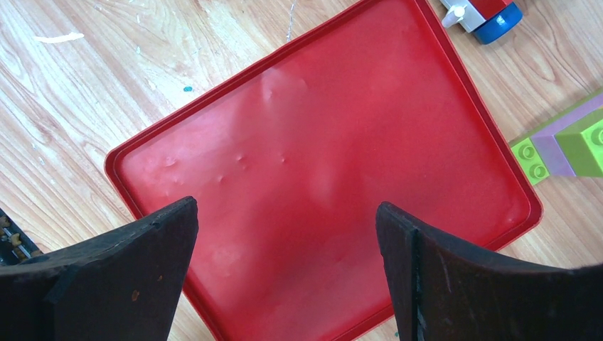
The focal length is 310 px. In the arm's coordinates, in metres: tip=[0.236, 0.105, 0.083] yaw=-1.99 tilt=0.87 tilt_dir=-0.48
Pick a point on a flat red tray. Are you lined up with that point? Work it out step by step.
Flat red tray: pixel (320, 142)
Going straight down, the gripper lands at: (284, 193)
Offset right in the picture ≈ 0.026 m
Offset up in the picture ≈ 0.036 m
Picture right, in the arm's axes = (cos(yaw), sin(yaw)) = (cos(-1.99), sin(-1.99)) = (-0.407, -0.913)
Picture up, in the arm's axes = (-sin(yaw), cos(yaw)) = (0.913, -0.407)
Move = offset right * picture right + offset up * picture up = 0.026 * (-0.407, -0.913) + 0.036 * (0.913, -0.407) = (0.022, -0.038) m
Goal = tip + move = (0.236, 0.105) + (0.022, -0.038) = (0.258, 0.067) m
Length of the move = sqrt(0.022^2 + (-0.038)^2) = 0.044 m
Lined up (within 0.02 m)? 0.044 >= 0.02, so no
